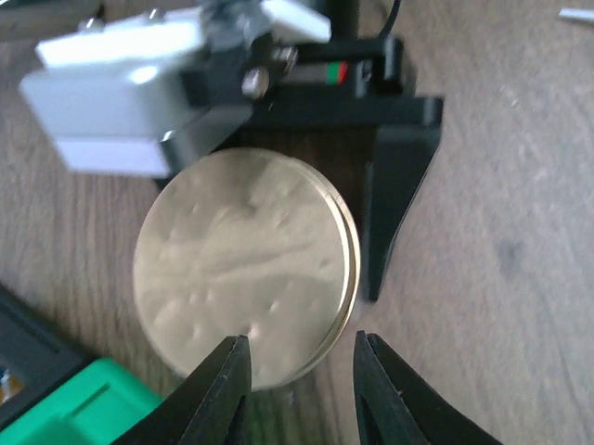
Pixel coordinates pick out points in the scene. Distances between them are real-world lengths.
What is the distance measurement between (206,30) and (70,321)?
0.734ft

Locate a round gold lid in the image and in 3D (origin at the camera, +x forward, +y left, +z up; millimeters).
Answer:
[246,264], at (125, 19, -13)

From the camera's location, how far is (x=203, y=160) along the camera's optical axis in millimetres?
136

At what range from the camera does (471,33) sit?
18.2 centimetres

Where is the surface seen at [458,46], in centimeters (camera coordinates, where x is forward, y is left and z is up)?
(18.3, -8.0, 9.1)

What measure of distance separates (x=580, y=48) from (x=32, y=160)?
0.346 metres

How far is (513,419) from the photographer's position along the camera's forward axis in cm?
14.7

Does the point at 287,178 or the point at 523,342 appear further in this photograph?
the point at 523,342

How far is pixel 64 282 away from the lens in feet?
0.776

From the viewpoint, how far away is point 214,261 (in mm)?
129

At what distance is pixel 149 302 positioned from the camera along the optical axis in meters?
0.133

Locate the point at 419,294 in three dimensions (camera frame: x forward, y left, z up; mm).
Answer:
(167, -54, -32)

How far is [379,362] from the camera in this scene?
0.075m

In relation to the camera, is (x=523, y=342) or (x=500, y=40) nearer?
(x=523, y=342)

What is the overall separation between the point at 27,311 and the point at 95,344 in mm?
41

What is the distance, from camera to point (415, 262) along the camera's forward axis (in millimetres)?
170

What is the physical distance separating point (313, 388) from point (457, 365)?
0.067 meters

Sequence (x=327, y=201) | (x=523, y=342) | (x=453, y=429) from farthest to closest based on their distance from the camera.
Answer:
(x=523, y=342), (x=327, y=201), (x=453, y=429)
